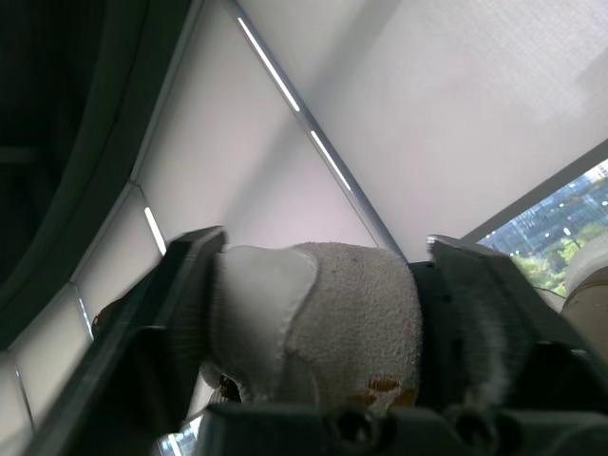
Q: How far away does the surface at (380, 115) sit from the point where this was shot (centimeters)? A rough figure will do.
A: 103 cm
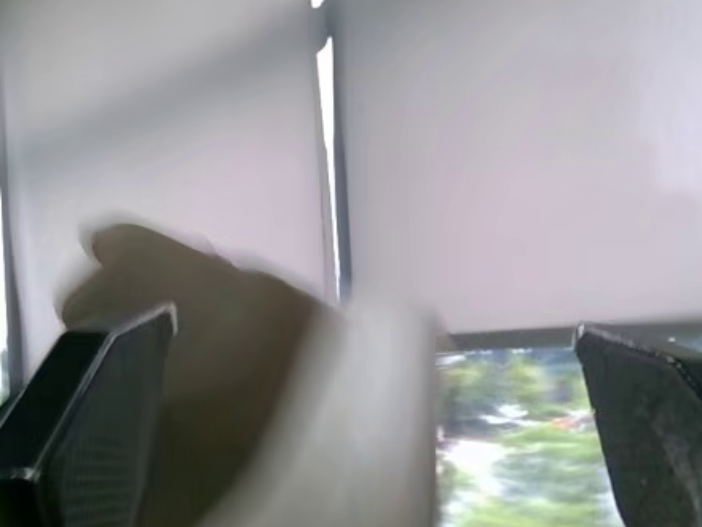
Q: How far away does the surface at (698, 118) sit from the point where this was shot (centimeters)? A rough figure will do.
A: 86 cm
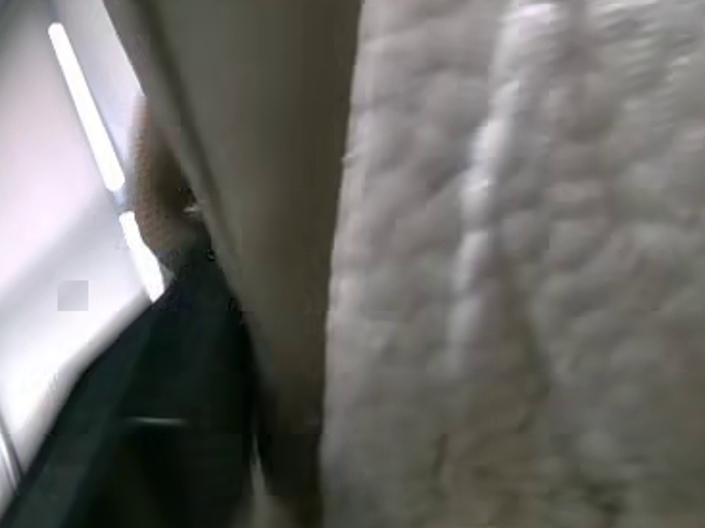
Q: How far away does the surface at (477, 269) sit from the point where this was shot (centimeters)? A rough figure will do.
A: 6 cm
